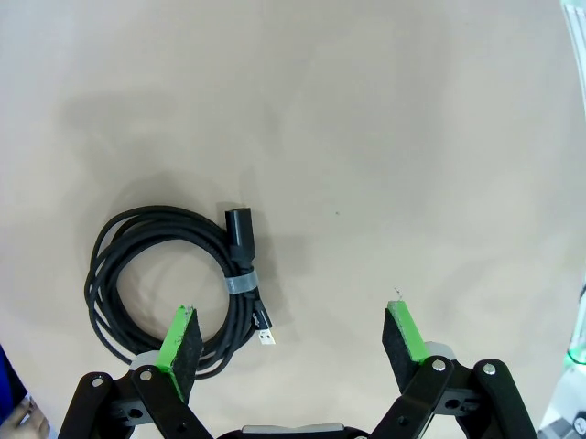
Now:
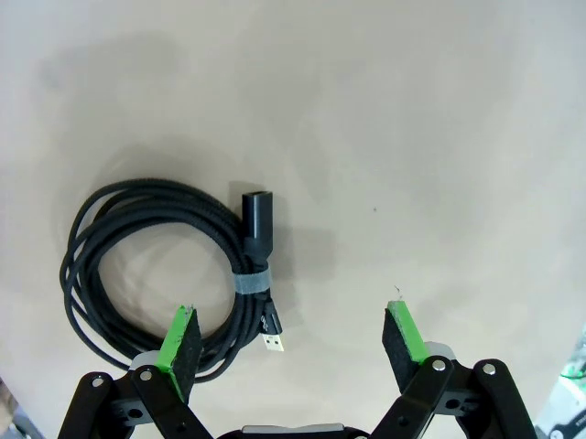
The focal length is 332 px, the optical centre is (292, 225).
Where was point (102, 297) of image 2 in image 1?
[120, 309]
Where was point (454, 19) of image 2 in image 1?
[390, 39]
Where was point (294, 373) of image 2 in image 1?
[292, 369]
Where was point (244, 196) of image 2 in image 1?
[226, 212]
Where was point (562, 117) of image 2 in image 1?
[513, 107]
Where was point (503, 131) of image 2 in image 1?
[451, 130]
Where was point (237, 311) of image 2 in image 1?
[231, 311]
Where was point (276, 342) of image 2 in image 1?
[268, 336]
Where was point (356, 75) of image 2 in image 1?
[309, 103]
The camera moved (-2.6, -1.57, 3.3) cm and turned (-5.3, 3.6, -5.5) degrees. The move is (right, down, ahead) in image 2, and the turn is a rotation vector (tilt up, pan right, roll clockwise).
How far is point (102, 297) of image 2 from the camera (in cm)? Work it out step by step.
In image 1: (120, 309)
Lens distortion: too large to triangulate
Depth by eye ≈ 18.0 cm
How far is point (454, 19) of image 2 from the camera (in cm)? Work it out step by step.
In image 1: (390, 39)
Lens distortion: too large to triangulate
Depth by eye ≈ 14.2 cm
